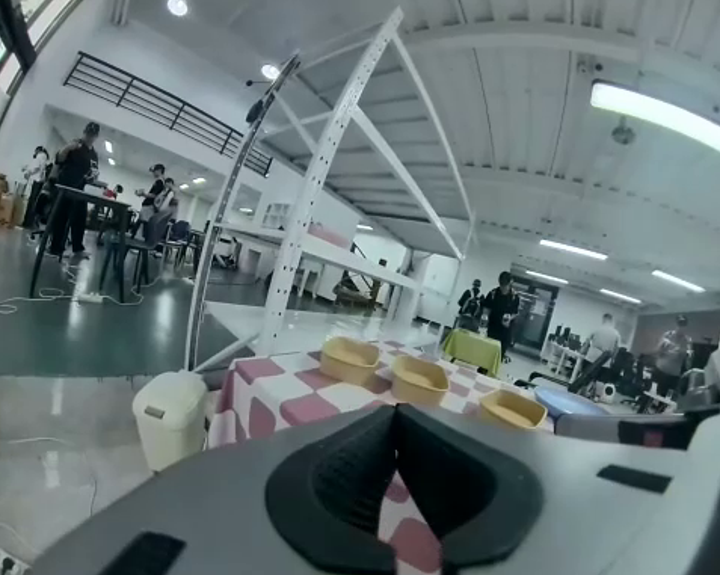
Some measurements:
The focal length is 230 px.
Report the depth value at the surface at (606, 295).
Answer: 336 centimetres
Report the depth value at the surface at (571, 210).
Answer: 248 centimetres
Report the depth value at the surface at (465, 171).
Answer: 277 centimetres
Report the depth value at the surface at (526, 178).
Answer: 231 centimetres
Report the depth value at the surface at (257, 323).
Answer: 91 centimetres
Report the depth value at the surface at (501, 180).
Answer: 250 centimetres
